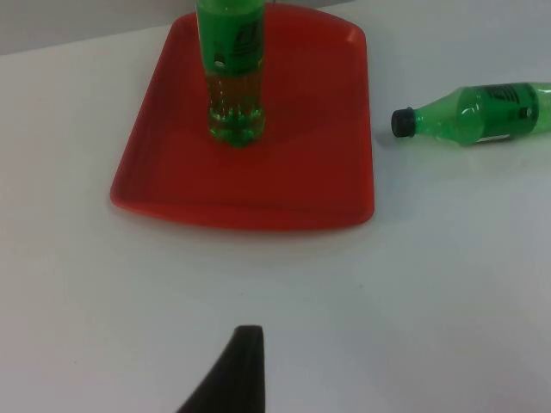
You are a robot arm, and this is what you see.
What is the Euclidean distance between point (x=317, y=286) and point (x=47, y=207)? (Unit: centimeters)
26.8 cm.
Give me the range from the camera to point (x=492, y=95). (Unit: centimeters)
54.5 cm.
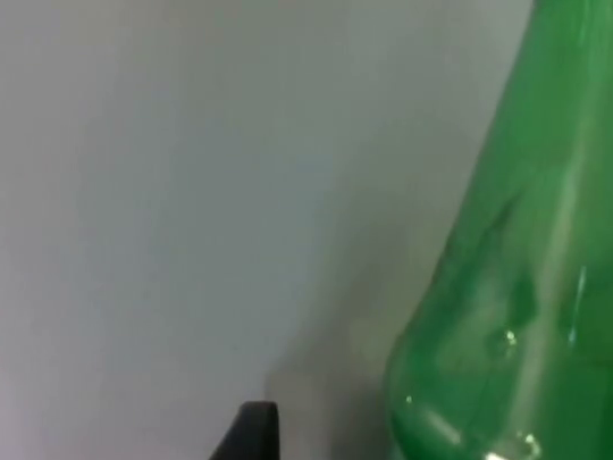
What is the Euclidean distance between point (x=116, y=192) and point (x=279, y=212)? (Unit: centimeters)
2.7 cm.
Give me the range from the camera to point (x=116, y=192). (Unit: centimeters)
11.5 cm.
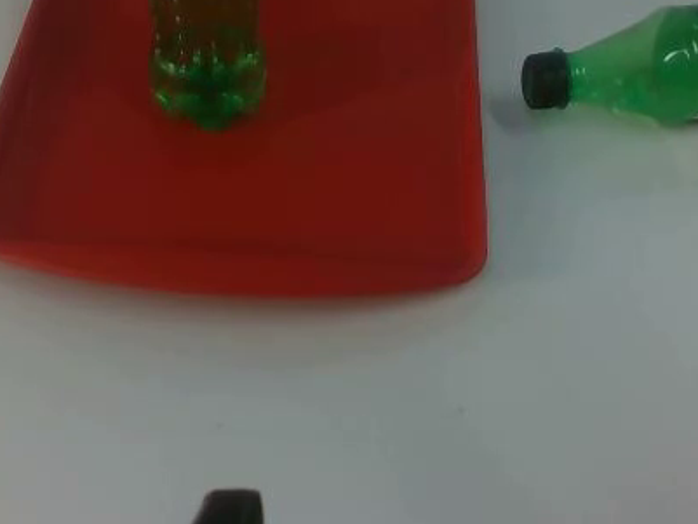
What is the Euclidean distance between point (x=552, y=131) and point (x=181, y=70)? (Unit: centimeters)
20.2 cm.
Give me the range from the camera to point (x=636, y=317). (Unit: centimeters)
50.5 cm.
